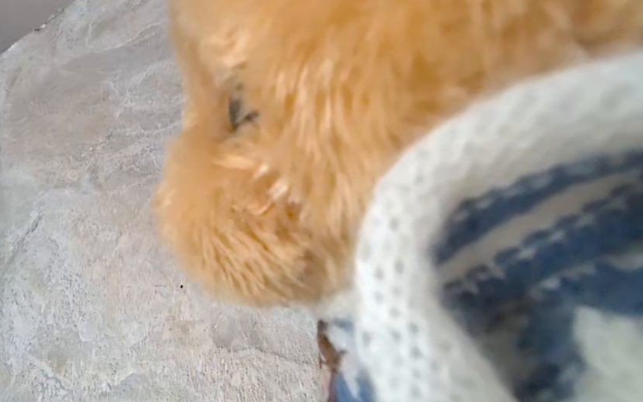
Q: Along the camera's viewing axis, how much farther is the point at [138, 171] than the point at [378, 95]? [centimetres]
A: approximately 24.0 cm
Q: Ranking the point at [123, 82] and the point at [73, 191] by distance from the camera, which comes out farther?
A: the point at [123, 82]
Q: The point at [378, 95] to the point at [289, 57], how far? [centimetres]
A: approximately 1.6 cm
